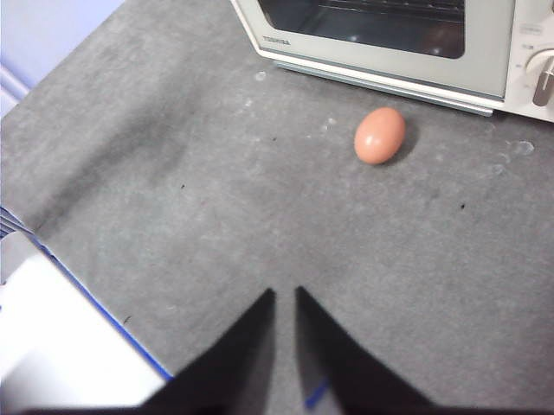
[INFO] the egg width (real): 4.3 cm
